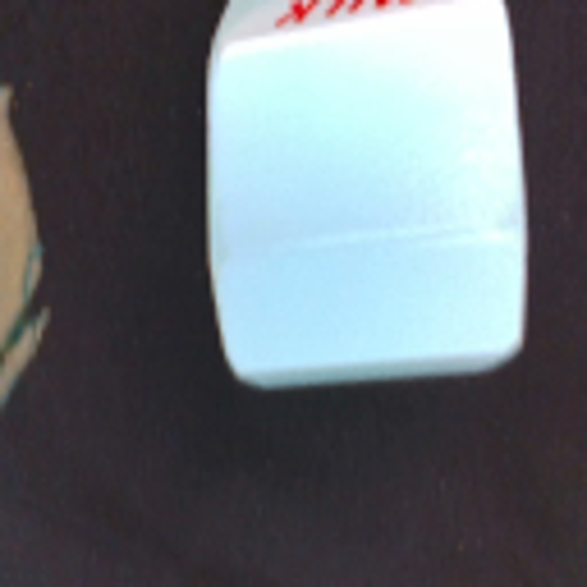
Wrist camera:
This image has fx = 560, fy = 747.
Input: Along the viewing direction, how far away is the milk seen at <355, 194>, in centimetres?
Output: I'd estimate 10 cm.
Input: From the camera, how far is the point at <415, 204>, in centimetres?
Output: 10 cm or so.
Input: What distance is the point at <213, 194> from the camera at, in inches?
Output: I'd say 4 in.
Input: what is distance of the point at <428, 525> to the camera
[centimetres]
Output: Looks like 20 cm.
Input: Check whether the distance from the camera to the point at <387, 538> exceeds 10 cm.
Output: yes
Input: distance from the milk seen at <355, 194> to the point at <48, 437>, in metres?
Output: Somewhere around 0.14 m.
